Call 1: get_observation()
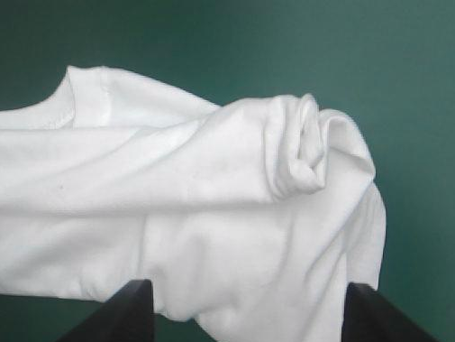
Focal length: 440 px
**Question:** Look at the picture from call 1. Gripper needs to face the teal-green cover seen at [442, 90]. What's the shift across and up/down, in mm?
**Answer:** Right: 103 mm, up: 42 mm

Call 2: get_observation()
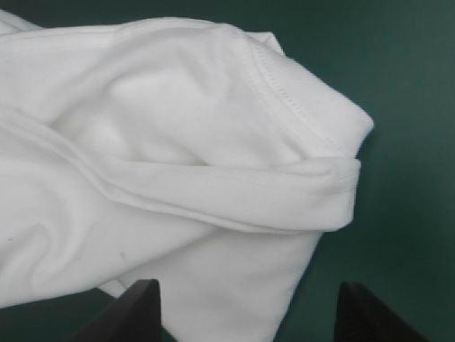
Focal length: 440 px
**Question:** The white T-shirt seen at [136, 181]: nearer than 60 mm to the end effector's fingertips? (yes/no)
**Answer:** No

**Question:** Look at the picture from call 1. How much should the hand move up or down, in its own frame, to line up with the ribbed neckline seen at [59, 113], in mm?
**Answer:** Up: 20 mm

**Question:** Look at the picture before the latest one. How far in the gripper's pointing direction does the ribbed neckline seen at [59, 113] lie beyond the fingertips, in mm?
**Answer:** Approximately 191 mm

